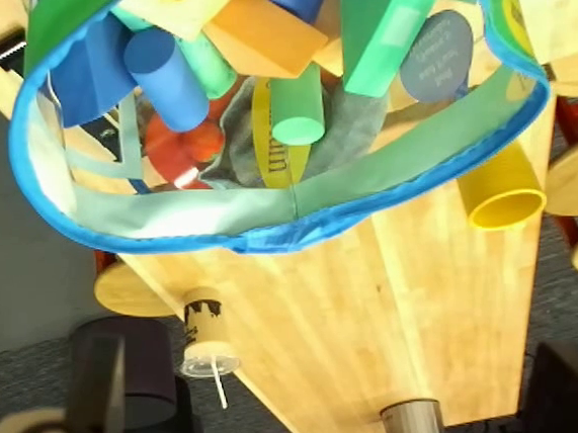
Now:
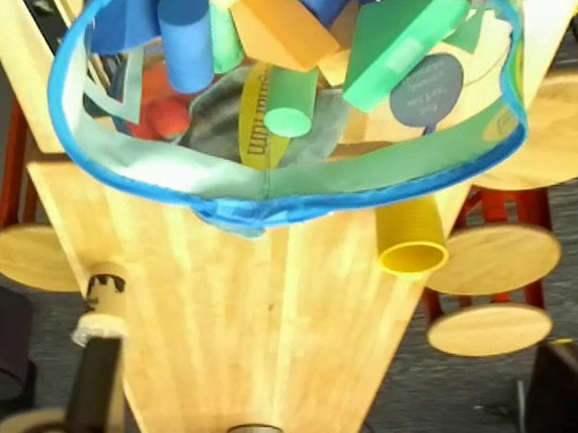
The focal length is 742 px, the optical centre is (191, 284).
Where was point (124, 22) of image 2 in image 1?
[92, 86]
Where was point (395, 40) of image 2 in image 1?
[384, 14]
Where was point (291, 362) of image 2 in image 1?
[418, 335]
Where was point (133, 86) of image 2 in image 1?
[130, 140]
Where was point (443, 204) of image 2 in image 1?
[528, 142]
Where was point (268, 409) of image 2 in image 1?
[414, 383]
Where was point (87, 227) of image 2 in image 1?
[164, 261]
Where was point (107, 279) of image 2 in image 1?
[201, 305]
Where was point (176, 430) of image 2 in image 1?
[326, 423]
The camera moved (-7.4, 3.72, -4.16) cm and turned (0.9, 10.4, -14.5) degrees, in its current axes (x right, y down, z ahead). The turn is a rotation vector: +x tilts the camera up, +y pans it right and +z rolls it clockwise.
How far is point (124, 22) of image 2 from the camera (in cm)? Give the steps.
Match in image 1: (92, 86)
Lens distortion: small
With the camera's turn undone = (92, 86) rotated by (-0.9, -10.4, 14.5) degrees = (6, 55)
Disparity in x = 6 - 124 = -118 px
Pixels from centre = 6 - 191 = -185 px
Depth = (focal length * move right - pixels from centre * move ahead) / disparity = (742 * (-7.4) - (-185) * (-4.16)) / (-118) = (-5490.8 - 769.6) / (-118) = -6260.4 / (-118) = 53.1 cm
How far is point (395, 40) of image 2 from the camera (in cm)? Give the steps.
Match in image 1: (384, 14)
Lens distortion: small
With the camera's turn undone = (384, 14) rotated by (-0.9, -10.4, 14.5) degrees = (303, 75)
Disparity in x = 303 - 395 = -92 px
Pixels from centre = 303 - 191 = 112 px
Depth = (focal length * move right - pixels from centre * move ahead) / disparity = (742 * (-7.4) - 112 * (-4.16)) / (-92) = (-5490.8 - (-465.92)) / (-92) = -5024.88 / (-92) = 54.6 cm
